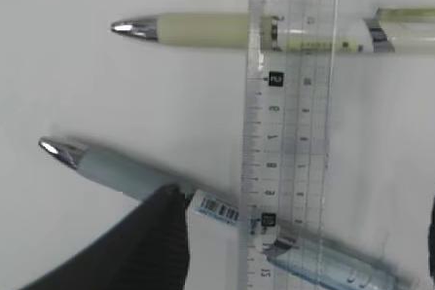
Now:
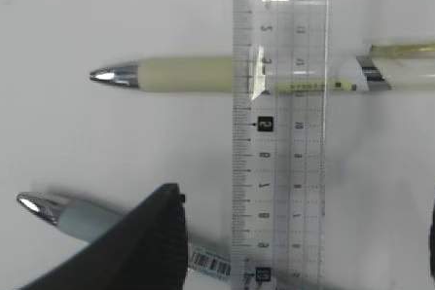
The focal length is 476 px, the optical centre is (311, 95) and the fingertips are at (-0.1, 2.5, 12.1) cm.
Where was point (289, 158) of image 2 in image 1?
[297, 112]
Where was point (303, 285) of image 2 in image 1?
[305, 232]
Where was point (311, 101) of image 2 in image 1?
[320, 59]
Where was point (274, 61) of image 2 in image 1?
[287, 19]
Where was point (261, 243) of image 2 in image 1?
[267, 191]
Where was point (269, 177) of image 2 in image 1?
[277, 129]
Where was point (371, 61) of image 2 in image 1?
[377, 23]
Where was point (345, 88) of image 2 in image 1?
[352, 48]
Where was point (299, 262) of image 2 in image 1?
[302, 209]
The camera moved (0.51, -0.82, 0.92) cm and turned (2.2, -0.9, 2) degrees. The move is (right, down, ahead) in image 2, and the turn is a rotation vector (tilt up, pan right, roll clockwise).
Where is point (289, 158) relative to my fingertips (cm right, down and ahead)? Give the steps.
Match in image 1: (297, 112)
Lens distortion: small
Without the rotation = (297, 112) rotated by (-2.2, 0.9, -2) degrees = (305, 131)
Disparity in y = 131 - 158 = -27 px
Pixels from centre = 131 - 95 = 36 px
Depth = (focal length * move down - pixels from centre * move ahead) / disparity = (476 * (-0.82) - 36 * 0.92) / (-27) = (-390.32 - 33.12) / (-27) = -423.44 / (-27) = 15.7 cm
Right of the camera = (x - centre x) * depth / focal length = (289 - 311) * 15.7 / 476 = -0.7 cm
Down from the camera = (y - centre y) * depth / focal length = (158 - 95) * 15.7 / 476 = 2.1 cm
From the fingertips = (right, down, depth) - fingertips = (-0.7, 2.1, 15.7) - (-0.1, 2.5, 12.1) = (-0.6, -0.4, 3.6) cm
Between the fingers? no
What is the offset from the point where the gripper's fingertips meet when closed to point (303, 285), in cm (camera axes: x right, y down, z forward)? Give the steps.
Match in image 1: (305, 232)
Lens distortion: small
Without the rotation = (305, 232) rotated by (-2.2, 0.9, -2) degrees = (318, 252)
Disparity in y = 252 - 285 = -33 px
Pixels from centre = 252 - 95 = 157 px
Depth = (focal length * move down - pixels from centre * move ahead) / disparity = (476 * (-0.82) - 157 * 0.92) / (-33) = (-390.32 - 144.44) / (-33) = -534.76 / (-33) = 16.2 cm
Right of the camera = (x - centre x) * depth / focal length = (303 - 311) * 16.2 / 476 = -0.3 cm
Down from the camera = (y - centre y) * depth / focal length = (285 - 95) * 16.2 / 476 = 6.5 cm
From the fingertips = (right, down, depth) - fingertips = (-0.3, 6.5, 16.2) - (-0.1, 2.5, 12.1) = (-0.2, 4.0, 4.1) cm
Between the fingers? no
